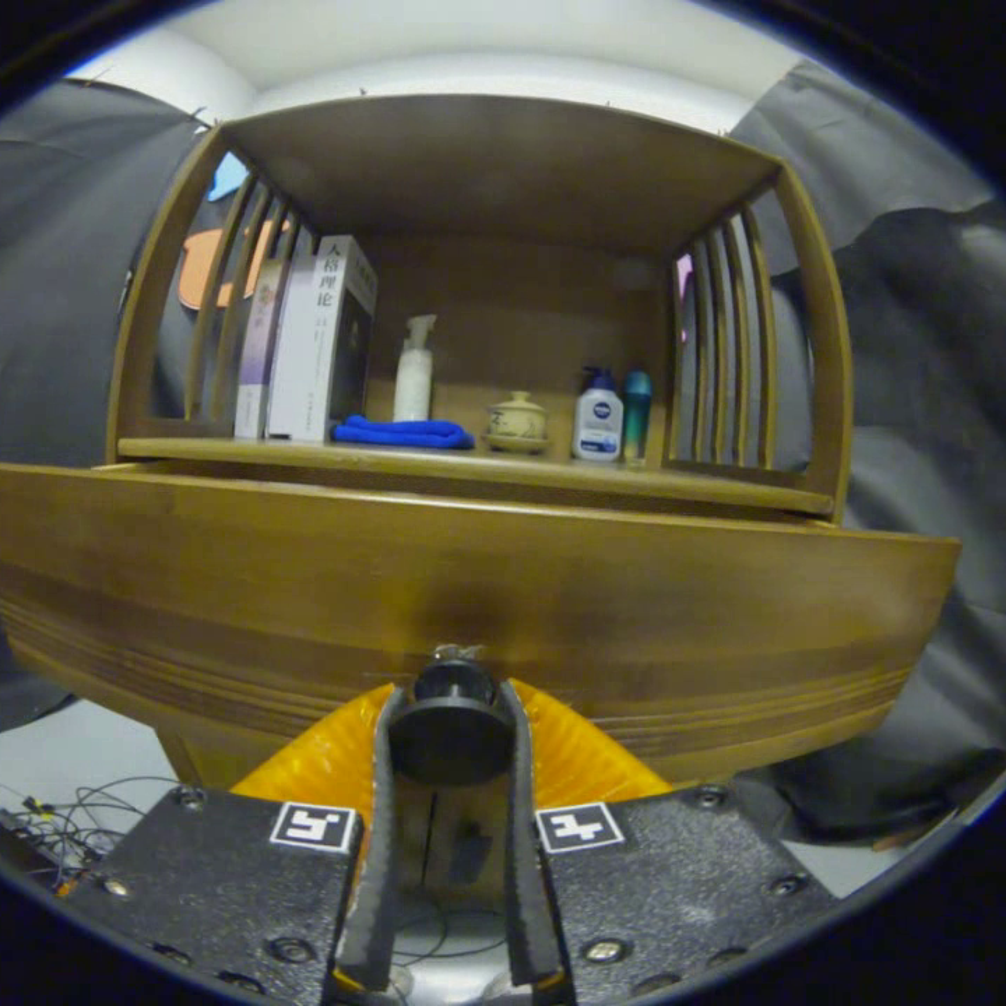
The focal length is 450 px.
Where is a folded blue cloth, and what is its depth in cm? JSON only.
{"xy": [403, 432], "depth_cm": 44.7}
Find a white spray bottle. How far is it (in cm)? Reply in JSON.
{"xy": [414, 372], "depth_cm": 53.4}
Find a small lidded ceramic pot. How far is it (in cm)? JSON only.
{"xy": [516, 421], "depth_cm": 50.7}
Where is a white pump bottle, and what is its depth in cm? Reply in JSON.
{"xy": [595, 418], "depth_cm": 54.5}
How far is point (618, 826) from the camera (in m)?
0.055
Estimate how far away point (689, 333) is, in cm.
49.3
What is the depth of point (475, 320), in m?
0.562
